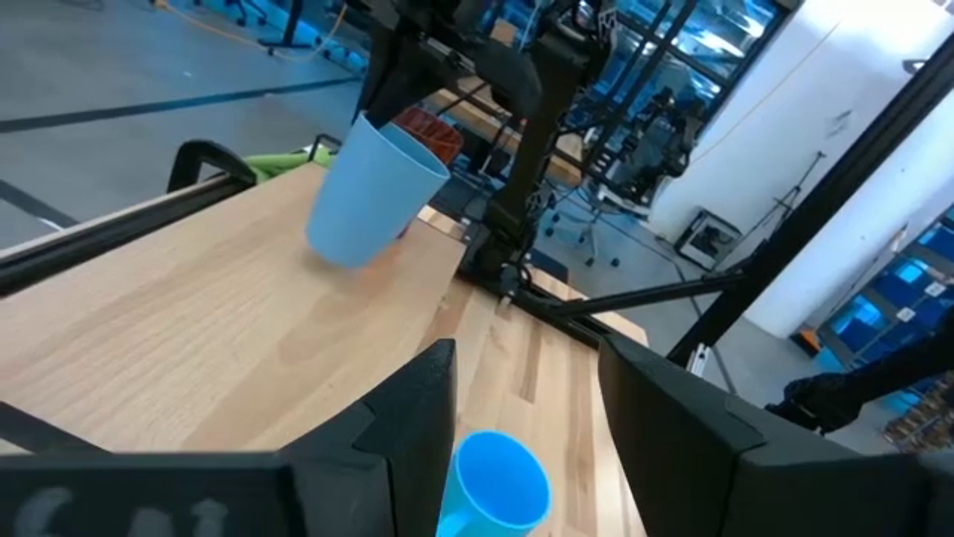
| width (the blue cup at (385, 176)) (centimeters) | 6.6 |
